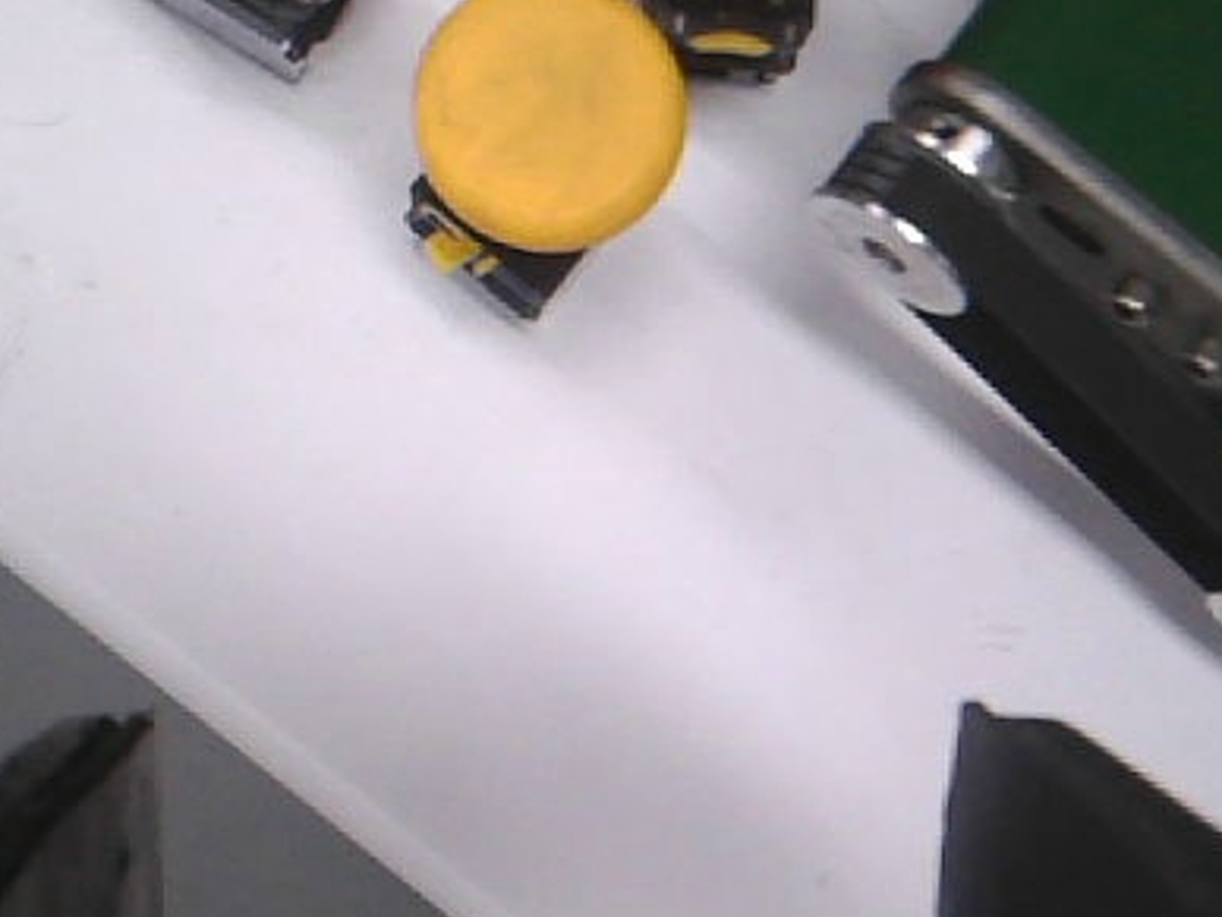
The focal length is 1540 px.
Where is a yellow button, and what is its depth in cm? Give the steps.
Position in the image: (546, 80)
Opposite edges: (417, 113), (685, 113)
Span in the image = 685 - 417 = 268 px
True span: about 3.7 cm
Depth = focal length * true span / span in the image = 1540 * 3.7 / 268 = 21.3 cm
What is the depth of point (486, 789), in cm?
27.8
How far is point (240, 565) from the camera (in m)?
0.28
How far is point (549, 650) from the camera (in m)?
0.28
